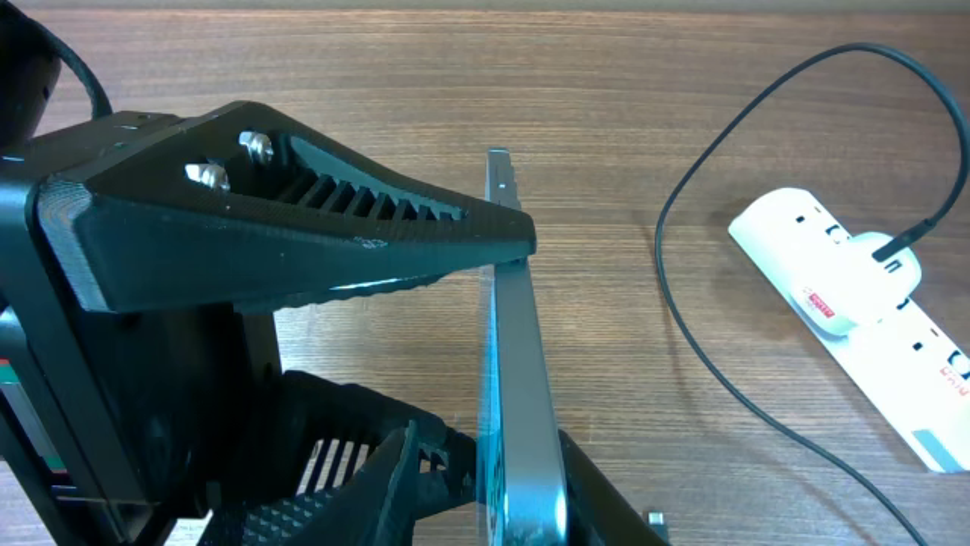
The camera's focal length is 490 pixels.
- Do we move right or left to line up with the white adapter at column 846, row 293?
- right
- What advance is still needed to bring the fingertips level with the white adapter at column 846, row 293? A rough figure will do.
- 20 cm
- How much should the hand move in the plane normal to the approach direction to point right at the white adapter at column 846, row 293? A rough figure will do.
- right: 22 cm, down: 7 cm
